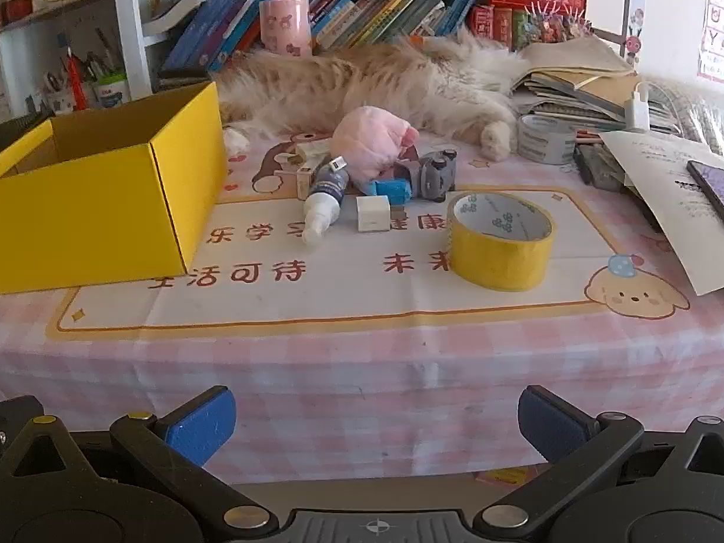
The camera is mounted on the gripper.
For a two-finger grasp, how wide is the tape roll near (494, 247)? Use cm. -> 7.9cm
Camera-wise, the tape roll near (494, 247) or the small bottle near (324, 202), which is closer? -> the tape roll
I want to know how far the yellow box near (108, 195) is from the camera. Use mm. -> 283mm
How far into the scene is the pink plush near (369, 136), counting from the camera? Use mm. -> 416mm
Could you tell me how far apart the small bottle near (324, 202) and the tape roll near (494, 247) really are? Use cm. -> 15.4cm
